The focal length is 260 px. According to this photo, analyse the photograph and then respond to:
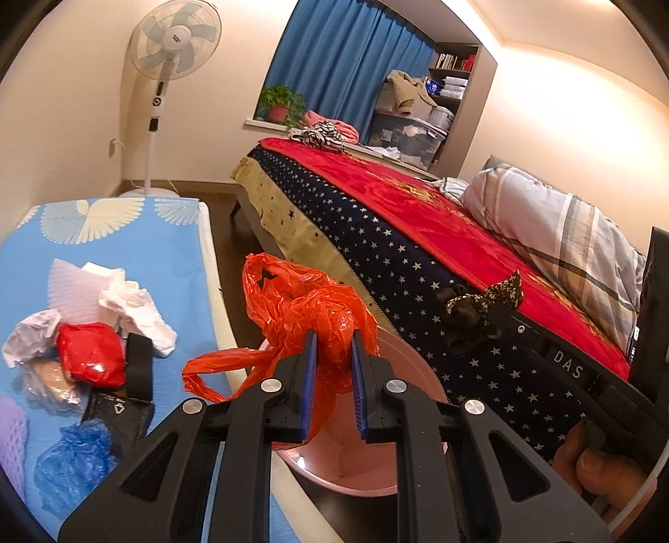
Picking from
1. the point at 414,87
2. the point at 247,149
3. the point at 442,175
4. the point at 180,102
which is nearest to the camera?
the point at 180,102

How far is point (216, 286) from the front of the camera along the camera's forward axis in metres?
0.30

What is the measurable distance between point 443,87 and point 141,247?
2.97 m

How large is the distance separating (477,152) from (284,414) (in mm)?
3036

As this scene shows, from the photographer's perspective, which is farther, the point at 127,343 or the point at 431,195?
the point at 431,195

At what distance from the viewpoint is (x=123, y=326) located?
19.1 centimetres

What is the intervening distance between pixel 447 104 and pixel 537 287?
102.99 inches

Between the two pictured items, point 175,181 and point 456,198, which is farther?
point 175,181

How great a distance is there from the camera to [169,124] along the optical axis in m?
1.03

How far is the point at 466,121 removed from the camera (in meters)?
2.04

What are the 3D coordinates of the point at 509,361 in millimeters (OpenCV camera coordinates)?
(204, 104, 238)

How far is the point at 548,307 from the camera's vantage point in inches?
10.91

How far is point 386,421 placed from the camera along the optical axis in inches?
2.62

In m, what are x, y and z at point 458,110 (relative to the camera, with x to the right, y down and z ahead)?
(1.229, -1.621, 1.977)

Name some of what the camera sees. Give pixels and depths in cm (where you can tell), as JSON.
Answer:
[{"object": "red wrapper", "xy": [90, 359]}, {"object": "scrunchie", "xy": [480, 304], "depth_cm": 17.7}, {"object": "crumpled orange plastic bag", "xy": [301, 309], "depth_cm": 13.4}, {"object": "blue ironing board", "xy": [125, 233], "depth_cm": 32.7}, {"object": "white standing fan", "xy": [167, 62]}, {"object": "pink basin", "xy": [334, 472]}]

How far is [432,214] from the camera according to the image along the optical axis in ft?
1.62

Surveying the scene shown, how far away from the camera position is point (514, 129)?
73.28 inches

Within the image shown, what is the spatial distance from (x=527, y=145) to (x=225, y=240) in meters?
2.78
